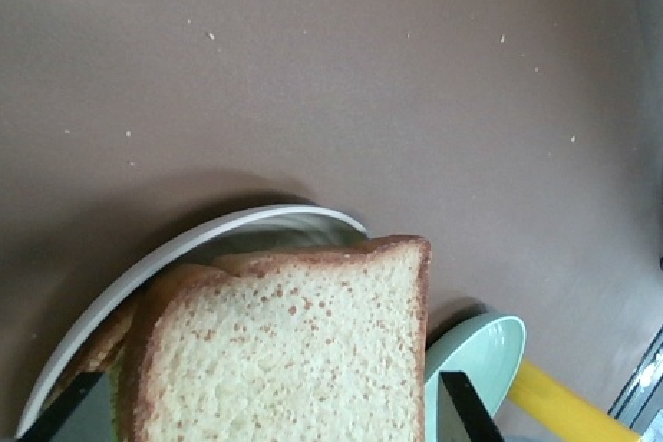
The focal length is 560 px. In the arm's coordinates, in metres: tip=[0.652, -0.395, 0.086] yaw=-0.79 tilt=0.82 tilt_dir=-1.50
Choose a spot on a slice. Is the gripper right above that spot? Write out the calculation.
Slice: at (271, 378)
Where the gripper would land: (196, 295)
Error right in the picture ~ 0.016 m
Error up in the picture ~ -0.042 m
Picture right, in the arm's axes = (cos(yaw), sin(yaw)) = (cos(-0.79), sin(-0.79)) = (0.704, -0.710)
Picture up, in the arm's axes = (-sin(yaw), cos(yaw)) = (0.710, 0.704)
Move = error right * picture right + error up * picture up = 0.016 * (0.704, -0.710) + (-0.042) * (0.710, 0.704) = (-0.019, -0.041) m
Target = tip + move = (0.652, -0.395) + (-0.019, -0.041) = (0.633, -0.436) m
Distance to move = sqrt((-0.019)**2 + (-0.041)**2) = 0.045 m
Lined up (within 0.02 m)? 0.045 >= 0.02, so no
